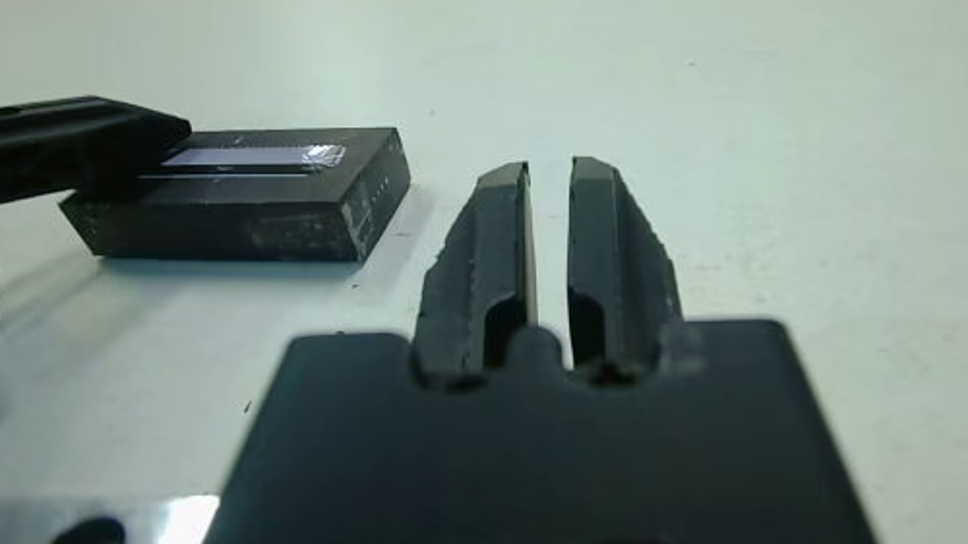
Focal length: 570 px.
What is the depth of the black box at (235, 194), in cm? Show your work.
True size ≈ 12.3 cm
Edges: (74, 194), (403, 194)
Size in the image = 403 - 74 = 329 px
Distance = focal length · true size / size in the image = 570 · 12.3 / 329 = 21.3 cm
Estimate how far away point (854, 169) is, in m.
0.23
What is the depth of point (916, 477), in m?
0.13
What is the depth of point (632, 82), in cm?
31.1
